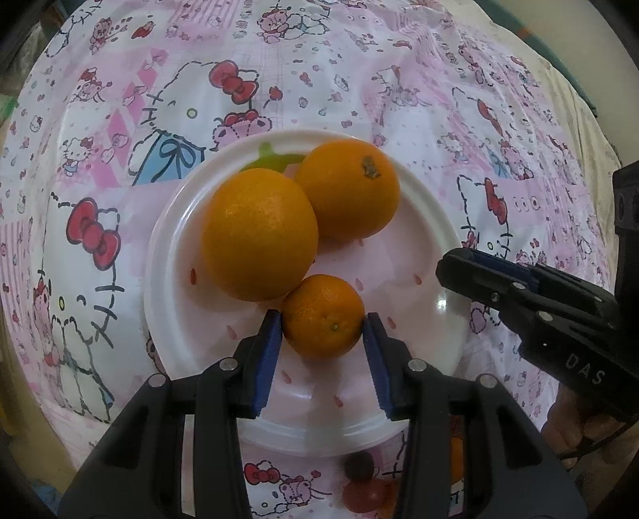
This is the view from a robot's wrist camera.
Operator: From the camera's point of view, which is nearer: pixel [271, 129] or pixel [184, 205]?
Robot: pixel [184, 205]
Operator: which one closer to camera, pixel [425, 351] or pixel [390, 243]?
Robot: pixel [425, 351]
Operator: How far apart, point to point, are pixel [390, 243] and pixel [159, 102] (cm)? No need to be exact.
Robot: 21 centimeters
